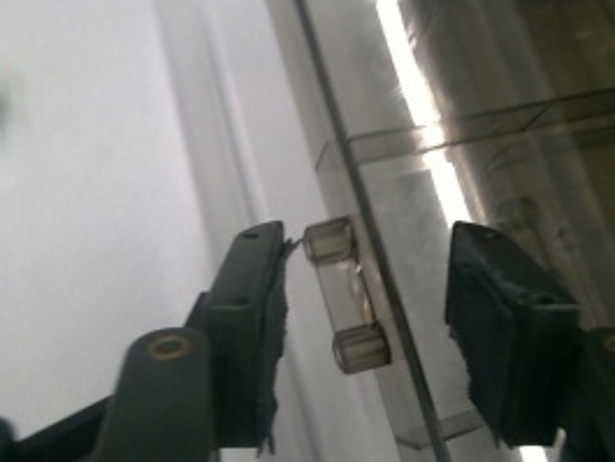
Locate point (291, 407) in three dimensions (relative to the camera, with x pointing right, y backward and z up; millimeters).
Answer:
(-5, -148, -52)

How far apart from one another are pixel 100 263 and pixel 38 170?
0.113 ft

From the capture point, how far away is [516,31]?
155 mm

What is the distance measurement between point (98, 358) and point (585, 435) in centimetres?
12.2

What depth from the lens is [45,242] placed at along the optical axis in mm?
147

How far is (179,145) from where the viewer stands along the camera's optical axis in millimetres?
165

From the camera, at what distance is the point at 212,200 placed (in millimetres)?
162

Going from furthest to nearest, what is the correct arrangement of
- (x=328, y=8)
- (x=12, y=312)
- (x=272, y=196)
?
(x=328, y=8) → (x=272, y=196) → (x=12, y=312)

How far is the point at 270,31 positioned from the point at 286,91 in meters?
0.03

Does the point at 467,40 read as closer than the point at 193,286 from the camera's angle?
No

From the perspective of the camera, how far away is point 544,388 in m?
0.07

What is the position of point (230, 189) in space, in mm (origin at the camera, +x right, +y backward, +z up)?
(-25, -164, 13)

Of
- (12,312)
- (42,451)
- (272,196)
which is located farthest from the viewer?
(272,196)

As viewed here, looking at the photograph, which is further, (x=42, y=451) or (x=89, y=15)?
(x=89, y=15)

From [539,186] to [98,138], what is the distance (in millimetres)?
139

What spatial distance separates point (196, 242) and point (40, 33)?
0.284ft

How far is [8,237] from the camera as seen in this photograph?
0.478 ft

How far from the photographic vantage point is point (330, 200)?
0.17 meters

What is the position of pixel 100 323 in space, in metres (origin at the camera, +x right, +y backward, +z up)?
(-0.058, -0.144, -0.026)

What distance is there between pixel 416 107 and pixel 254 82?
0.06 meters

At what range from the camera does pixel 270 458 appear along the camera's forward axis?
0.468 feet

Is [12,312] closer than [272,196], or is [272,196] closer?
[12,312]

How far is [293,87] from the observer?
0.591ft
